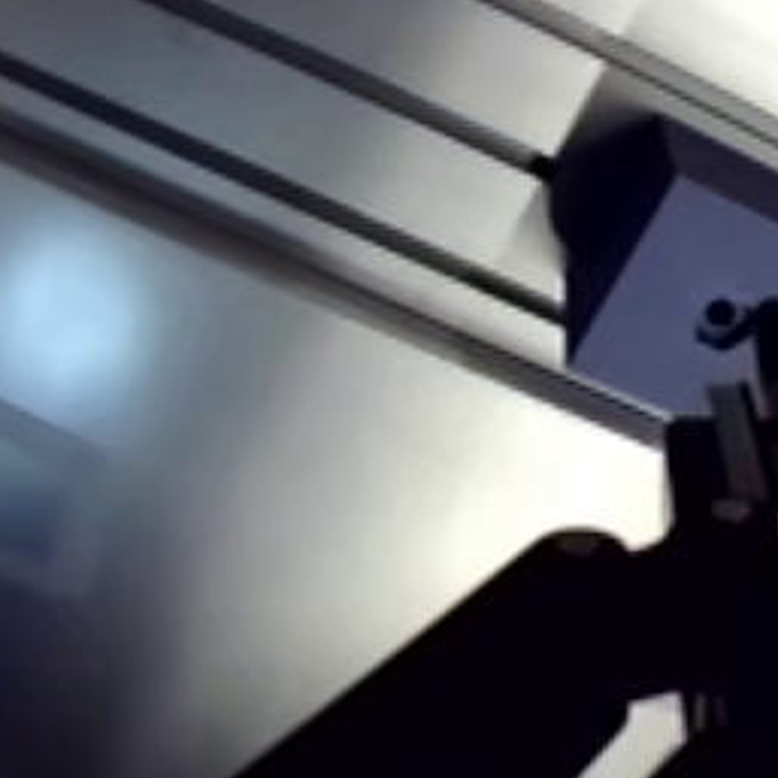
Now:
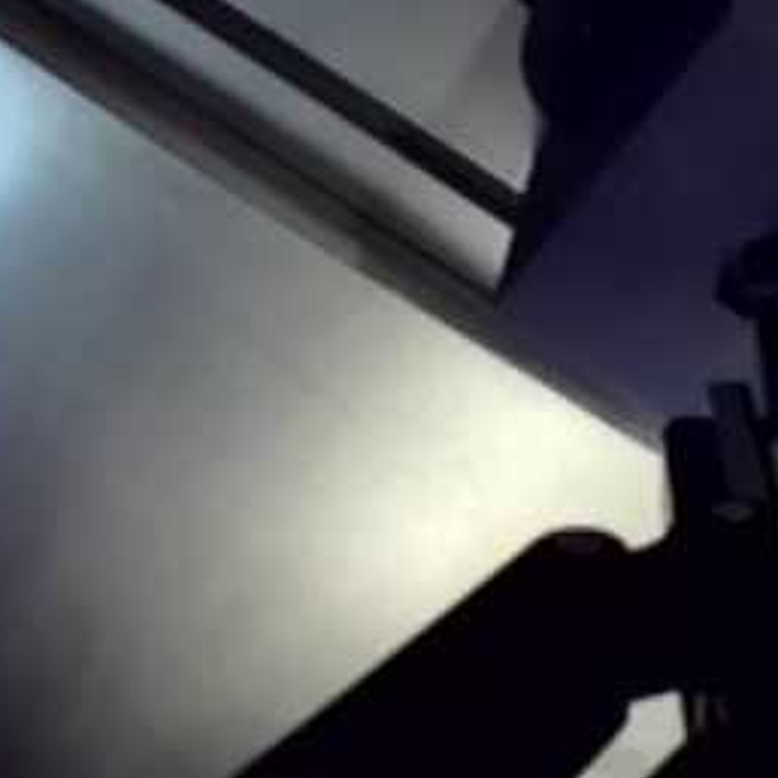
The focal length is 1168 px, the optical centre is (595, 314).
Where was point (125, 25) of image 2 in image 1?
[278, 230]
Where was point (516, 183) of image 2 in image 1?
[557, 295]
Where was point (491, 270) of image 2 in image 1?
[556, 357]
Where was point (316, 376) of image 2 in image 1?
[439, 446]
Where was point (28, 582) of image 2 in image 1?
[227, 646]
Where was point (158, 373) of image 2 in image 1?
[326, 464]
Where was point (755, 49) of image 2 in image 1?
[694, 196]
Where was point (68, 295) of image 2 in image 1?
[255, 419]
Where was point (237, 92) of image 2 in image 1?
[362, 264]
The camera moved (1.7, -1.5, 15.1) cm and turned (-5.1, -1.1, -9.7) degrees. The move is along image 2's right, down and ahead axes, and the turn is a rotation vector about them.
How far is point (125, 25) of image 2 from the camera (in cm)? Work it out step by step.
In image 1: (278, 230)
Lens distortion: too large to triangulate
Estimated depth ≈ 26.7 cm
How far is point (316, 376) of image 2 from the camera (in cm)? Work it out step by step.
In image 1: (439, 446)
Lens distortion: small
Without the rotation = (439, 446) rotated by (5.1, 1.1, 9.7) degrees = (451, 316)
Parallax in x = 451 - 316 = 135 px
Pixels from centre = 451 - 595 = -144 px
Depth = (focal length × move right - pixels from centre × move ahead) / parallax = (1168 × 1.7 - (-144) × 15.1) / 135 = (1985.6 - (-2174.4)) / 135 = 4160 / 135 = 30.8 cm
